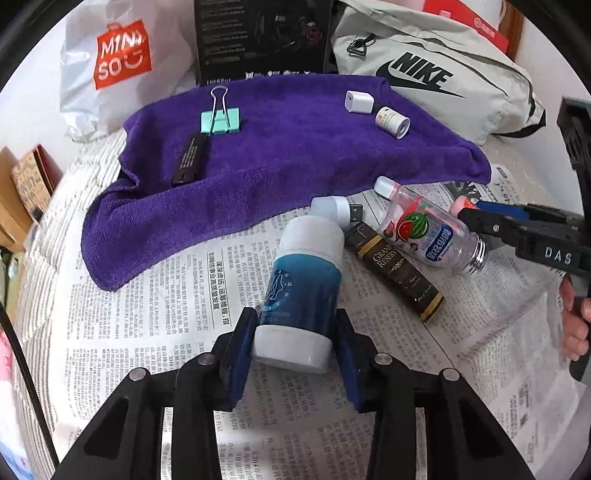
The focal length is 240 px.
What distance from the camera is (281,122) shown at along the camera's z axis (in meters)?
0.233

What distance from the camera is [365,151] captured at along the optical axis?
0.497ft

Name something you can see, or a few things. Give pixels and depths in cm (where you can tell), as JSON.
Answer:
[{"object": "newspaper", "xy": [153, 326], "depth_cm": 11.2}, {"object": "green binder clip", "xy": [220, 121], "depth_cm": 21.2}, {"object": "white charger", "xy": [359, 102], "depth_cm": 24.7}, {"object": "black box", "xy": [259, 33]}, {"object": "blue-and-white bottle", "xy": [303, 281], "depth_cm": 10.0}, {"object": "purple towel", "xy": [282, 155]}]

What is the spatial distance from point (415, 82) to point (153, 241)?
0.394 meters

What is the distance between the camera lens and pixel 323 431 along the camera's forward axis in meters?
0.083

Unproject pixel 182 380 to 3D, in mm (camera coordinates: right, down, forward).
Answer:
(-37, 45, 60)

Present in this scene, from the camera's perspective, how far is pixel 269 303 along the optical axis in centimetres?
10.0

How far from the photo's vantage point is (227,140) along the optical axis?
20.9 cm

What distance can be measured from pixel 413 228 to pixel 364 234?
0.032 m

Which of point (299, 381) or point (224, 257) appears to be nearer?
point (299, 381)

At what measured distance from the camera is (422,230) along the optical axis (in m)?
0.131

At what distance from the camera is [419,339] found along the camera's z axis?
0.114m

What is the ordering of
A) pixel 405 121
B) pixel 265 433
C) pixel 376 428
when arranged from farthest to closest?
pixel 405 121 > pixel 265 433 > pixel 376 428

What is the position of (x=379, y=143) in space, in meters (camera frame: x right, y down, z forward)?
(0.087, -0.101, 0.220)

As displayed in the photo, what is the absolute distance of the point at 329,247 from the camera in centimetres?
11.2

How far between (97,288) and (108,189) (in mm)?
71

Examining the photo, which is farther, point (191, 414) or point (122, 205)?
point (122, 205)

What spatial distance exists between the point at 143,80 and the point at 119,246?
0.838ft
